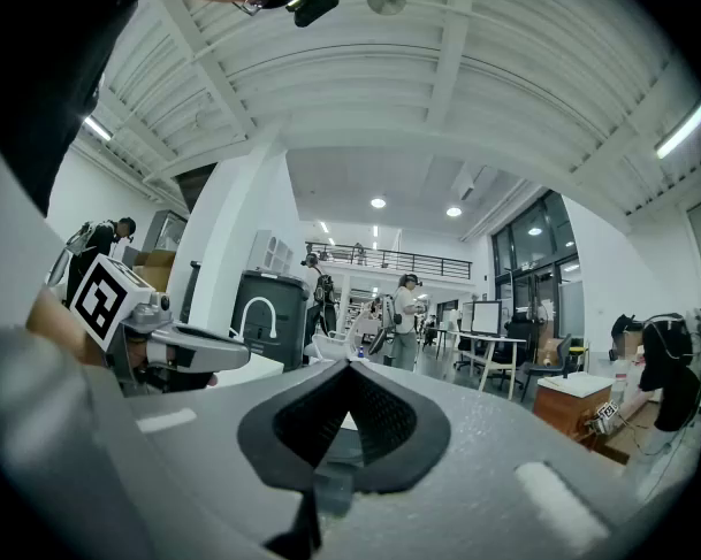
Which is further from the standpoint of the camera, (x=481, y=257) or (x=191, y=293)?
(x=481, y=257)

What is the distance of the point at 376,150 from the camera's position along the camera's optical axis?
171.88 inches

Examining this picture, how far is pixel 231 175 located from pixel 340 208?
5.78 metres

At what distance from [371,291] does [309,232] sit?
12.806 ft

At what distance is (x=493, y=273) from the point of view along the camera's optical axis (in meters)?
5.25

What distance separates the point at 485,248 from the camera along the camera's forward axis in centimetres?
555.8

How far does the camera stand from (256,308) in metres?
1.25

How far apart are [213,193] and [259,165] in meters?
0.86

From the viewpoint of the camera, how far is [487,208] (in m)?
4.76

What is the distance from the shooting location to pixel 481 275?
18.416 ft

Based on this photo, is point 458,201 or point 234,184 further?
point 458,201

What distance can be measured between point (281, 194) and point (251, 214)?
2.19 metres

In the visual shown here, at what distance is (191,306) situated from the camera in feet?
3.20

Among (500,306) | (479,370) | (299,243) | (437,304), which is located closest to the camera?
(500,306)

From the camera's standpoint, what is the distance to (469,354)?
2.20m

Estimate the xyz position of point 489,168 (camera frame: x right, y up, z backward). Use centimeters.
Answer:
(378.6, 302.9, -349.1)

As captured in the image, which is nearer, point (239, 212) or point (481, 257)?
point (239, 212)

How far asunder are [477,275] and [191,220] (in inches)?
312.70

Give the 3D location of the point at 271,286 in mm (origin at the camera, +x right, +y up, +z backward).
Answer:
(-625, -55, -1301)

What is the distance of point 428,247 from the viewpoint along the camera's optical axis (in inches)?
264.46

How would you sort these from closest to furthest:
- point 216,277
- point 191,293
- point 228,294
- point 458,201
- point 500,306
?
1. point 216,277
2. point 228,294
3. point 191,293
4. point 500,306
5. point 458,201

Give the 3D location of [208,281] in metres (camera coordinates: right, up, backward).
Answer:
(-0.970, -0.009, -1.003)

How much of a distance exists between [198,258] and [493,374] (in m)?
4.51
